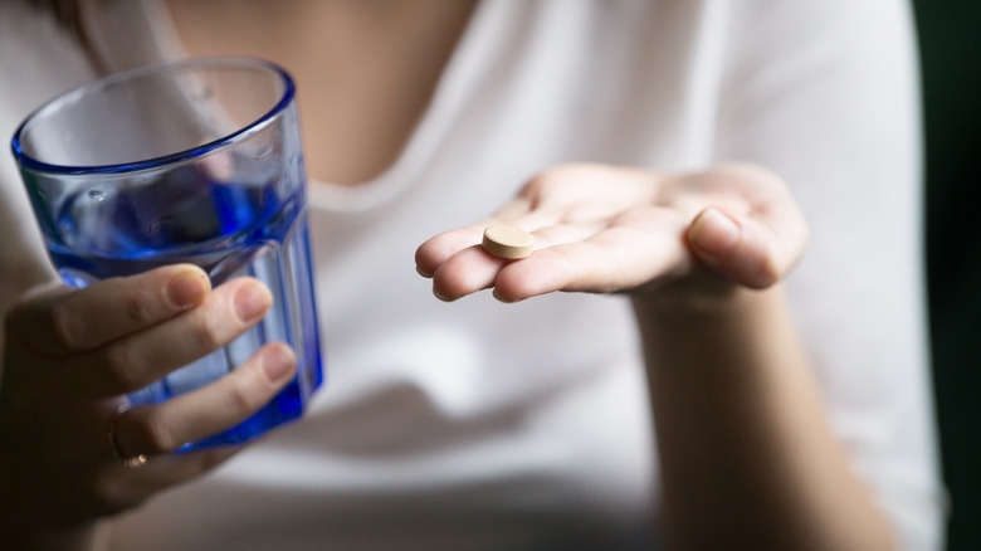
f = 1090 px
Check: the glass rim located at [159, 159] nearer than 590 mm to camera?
Yes.
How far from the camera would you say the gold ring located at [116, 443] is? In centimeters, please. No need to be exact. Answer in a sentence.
The gold ring located at [116, 443] is at a depth of 35 cm.
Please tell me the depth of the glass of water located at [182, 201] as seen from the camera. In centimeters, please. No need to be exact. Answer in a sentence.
The distance from the camera to the glass of water located at [182, 201] is 30 cm.
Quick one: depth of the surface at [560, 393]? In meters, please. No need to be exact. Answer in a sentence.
Measured from the camera, the surface at [560, 393] is 0.47 m away.
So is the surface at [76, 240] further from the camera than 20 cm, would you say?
Yes.
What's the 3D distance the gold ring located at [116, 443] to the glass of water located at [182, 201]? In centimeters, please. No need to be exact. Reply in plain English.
Straight-line distance, the gold ring located at [116, 443] to the glass of water located at [182, 201]: 9 cm.
